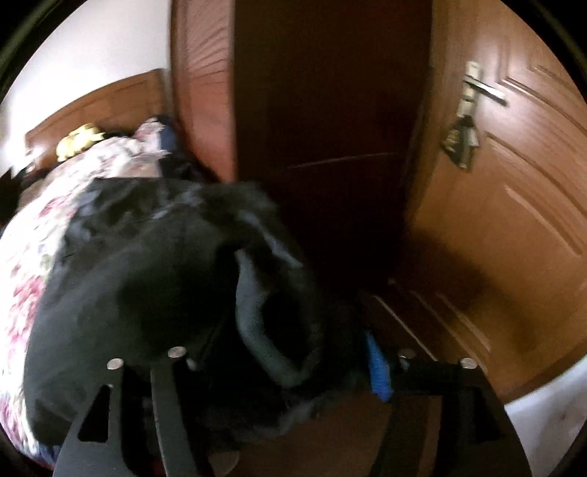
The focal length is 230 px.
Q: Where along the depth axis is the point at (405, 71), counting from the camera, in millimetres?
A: 386 mm.
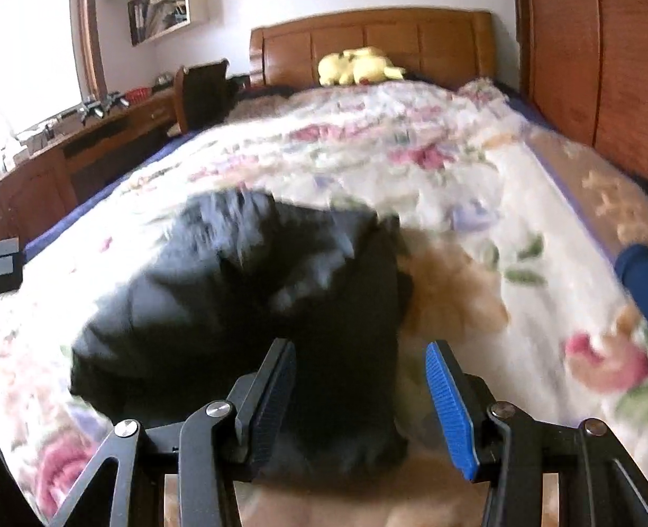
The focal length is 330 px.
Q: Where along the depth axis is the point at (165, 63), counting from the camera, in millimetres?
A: 1727 mm.
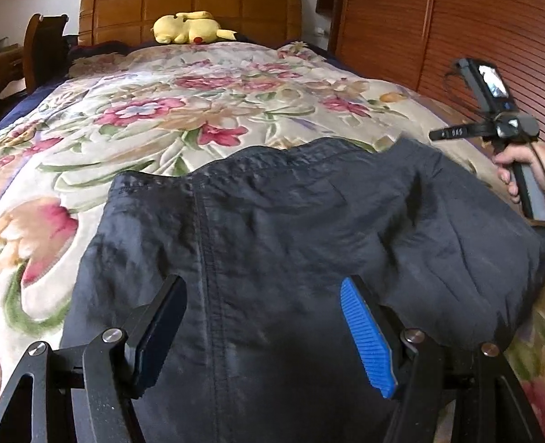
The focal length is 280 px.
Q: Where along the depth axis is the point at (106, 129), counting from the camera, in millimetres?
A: 445 mm.
